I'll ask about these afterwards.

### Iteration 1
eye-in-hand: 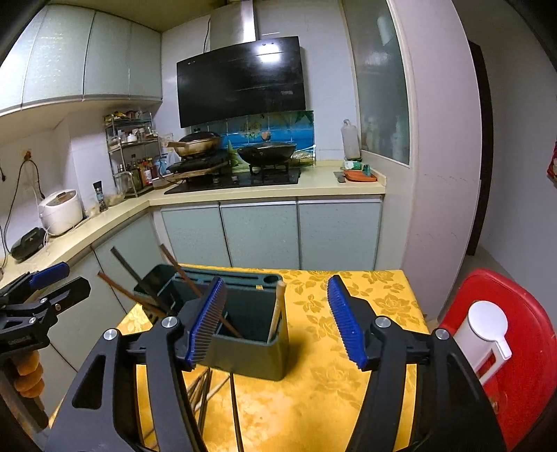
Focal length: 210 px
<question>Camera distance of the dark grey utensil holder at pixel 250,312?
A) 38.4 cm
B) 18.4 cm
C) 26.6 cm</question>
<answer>C)</answer>
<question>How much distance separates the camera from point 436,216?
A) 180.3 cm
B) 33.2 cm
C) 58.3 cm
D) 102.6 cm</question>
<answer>C)</answer>
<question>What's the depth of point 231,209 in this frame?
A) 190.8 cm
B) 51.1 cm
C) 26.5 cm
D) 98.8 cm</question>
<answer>D)</answer>

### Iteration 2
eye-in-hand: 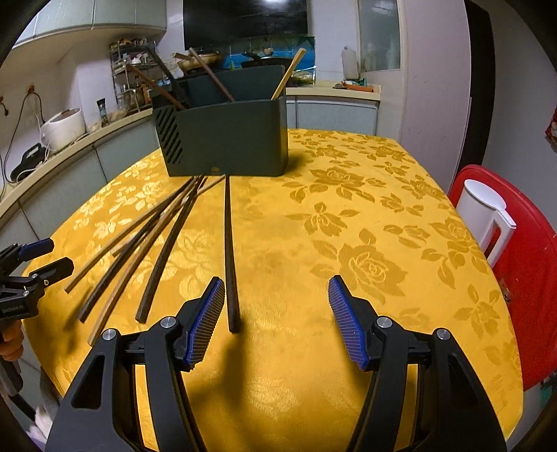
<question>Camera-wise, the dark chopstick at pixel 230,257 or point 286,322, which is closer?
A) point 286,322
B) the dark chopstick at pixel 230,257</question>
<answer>A)</answer>
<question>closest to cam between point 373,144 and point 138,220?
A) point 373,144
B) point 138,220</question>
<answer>B)</answer>

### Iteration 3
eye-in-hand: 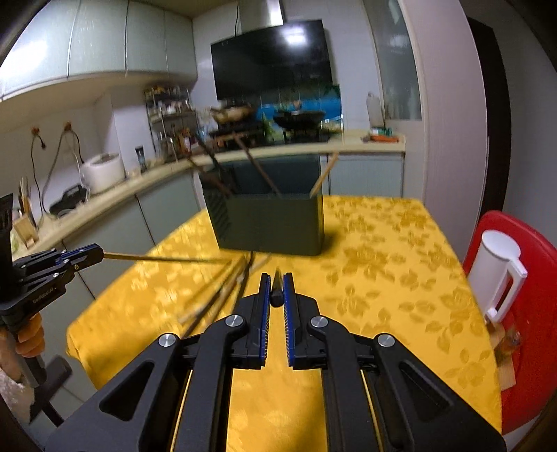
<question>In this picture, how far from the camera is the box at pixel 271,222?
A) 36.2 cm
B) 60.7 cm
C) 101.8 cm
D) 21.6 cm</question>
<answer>A)</answer>
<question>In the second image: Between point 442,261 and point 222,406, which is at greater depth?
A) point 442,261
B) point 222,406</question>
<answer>A)</answer>
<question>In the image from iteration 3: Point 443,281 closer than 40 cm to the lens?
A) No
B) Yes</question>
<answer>B)</answer>
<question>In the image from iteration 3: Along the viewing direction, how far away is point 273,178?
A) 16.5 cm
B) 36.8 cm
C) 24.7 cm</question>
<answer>B)</answer>
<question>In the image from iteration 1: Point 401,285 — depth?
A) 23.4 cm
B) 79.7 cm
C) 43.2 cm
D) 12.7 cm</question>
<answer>C)</answer>
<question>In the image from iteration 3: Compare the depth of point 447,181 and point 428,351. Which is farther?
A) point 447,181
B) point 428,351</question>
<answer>A)</answer>
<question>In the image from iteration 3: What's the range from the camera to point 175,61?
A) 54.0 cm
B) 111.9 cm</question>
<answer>B)</answer>
